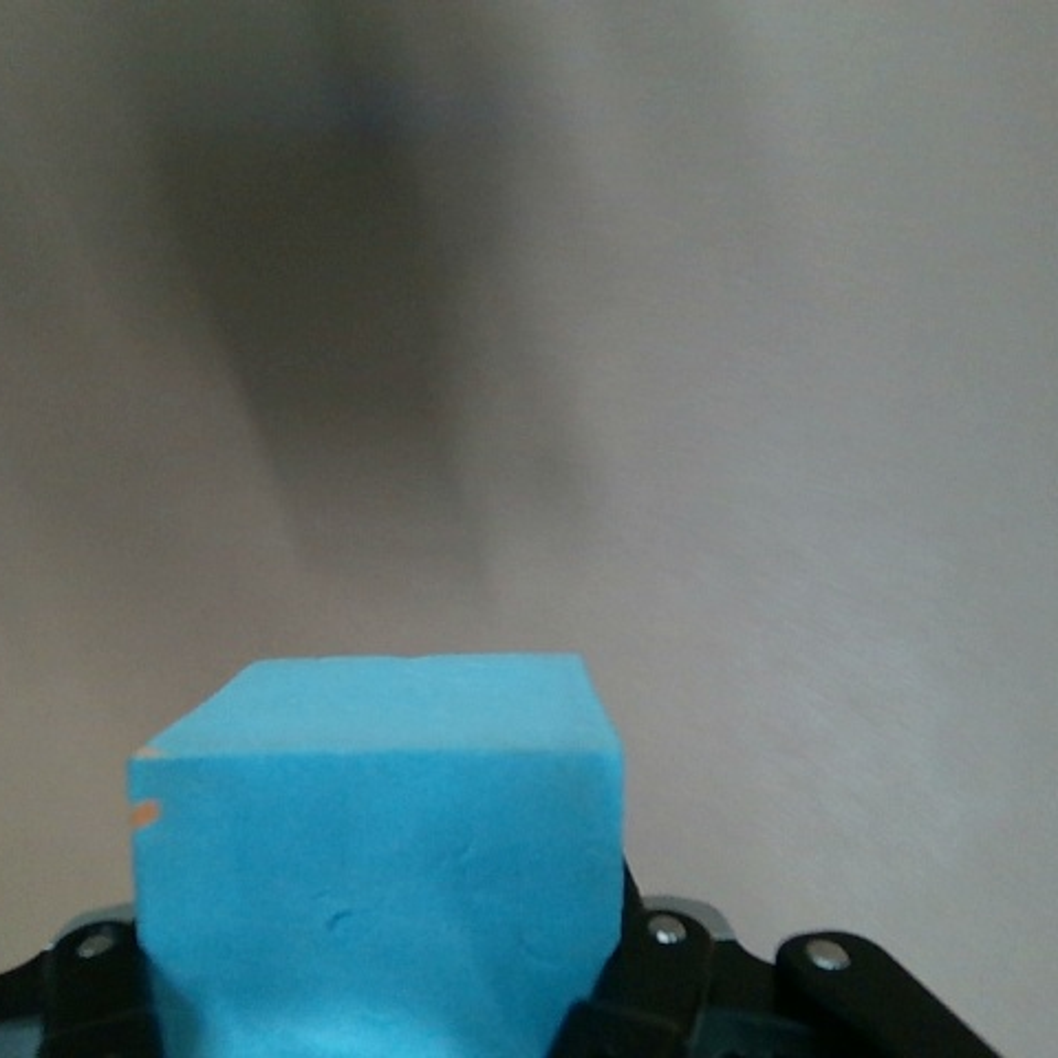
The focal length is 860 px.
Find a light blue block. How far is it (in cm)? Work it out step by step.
Position in the image: (382, 854)
Edges: (135, 856), (622, 856)
Span in the image = 622 − 135 = 487 px
True span ≈ 5.8 cm
Distance from the camera = focal length × true span / span in the image = 860 × 5.8 / 487 = 10.2 cm
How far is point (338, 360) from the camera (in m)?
0.30
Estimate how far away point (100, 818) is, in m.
0.35
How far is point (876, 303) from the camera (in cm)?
26.6
